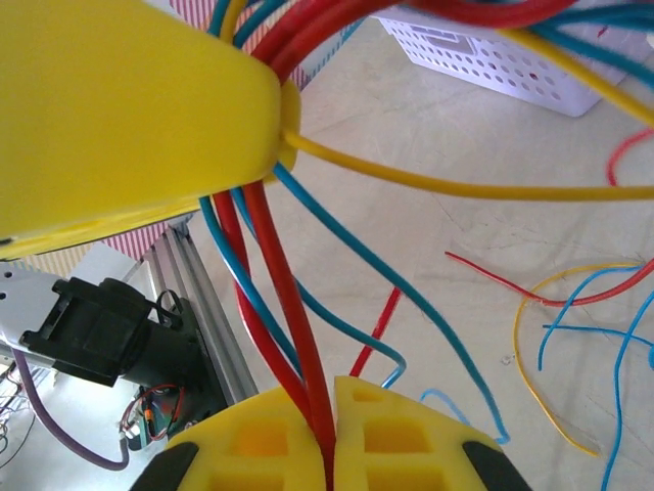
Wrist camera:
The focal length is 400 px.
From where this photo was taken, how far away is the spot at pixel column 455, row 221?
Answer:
31.9 centimeters from the camera.
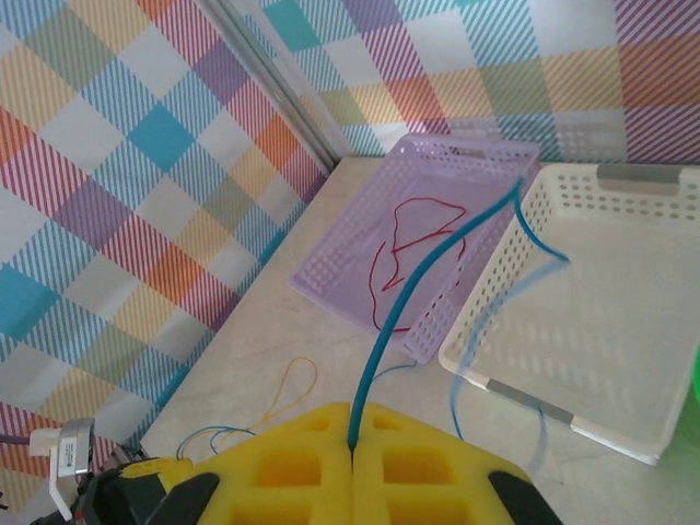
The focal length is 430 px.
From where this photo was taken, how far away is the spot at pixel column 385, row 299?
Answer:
65.9 centimeters from the camera.
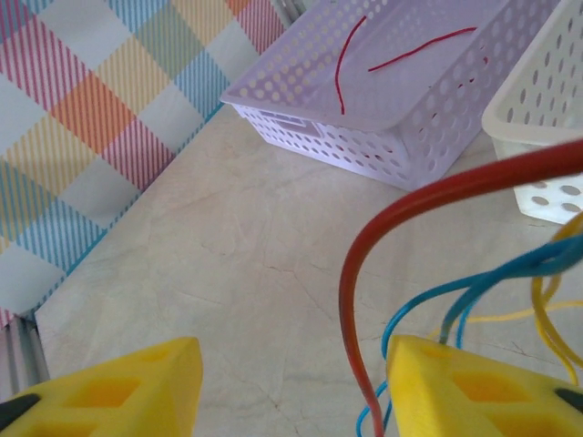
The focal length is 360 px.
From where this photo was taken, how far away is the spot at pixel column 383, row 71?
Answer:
40.7 centimeters from the camera.
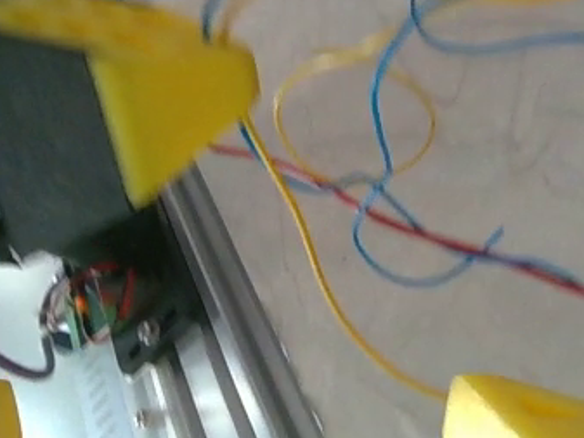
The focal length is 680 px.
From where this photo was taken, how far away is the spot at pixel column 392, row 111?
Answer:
36.3 centimeters from the camera.
